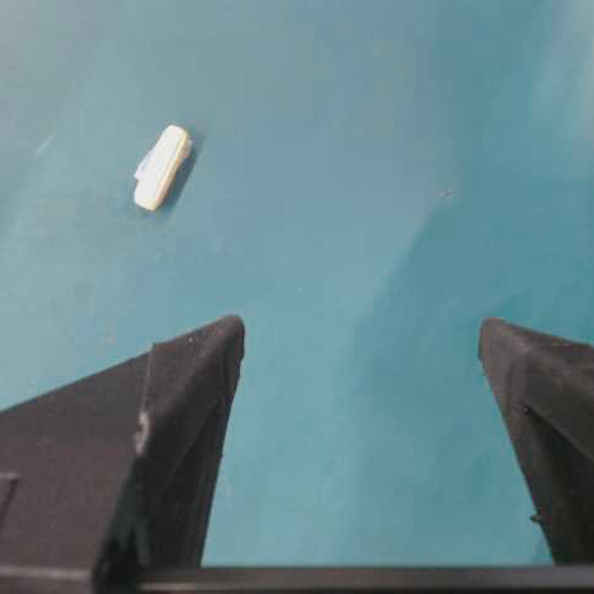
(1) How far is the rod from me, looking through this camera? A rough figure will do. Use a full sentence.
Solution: The camera is separated from the rod by 0.21 m.
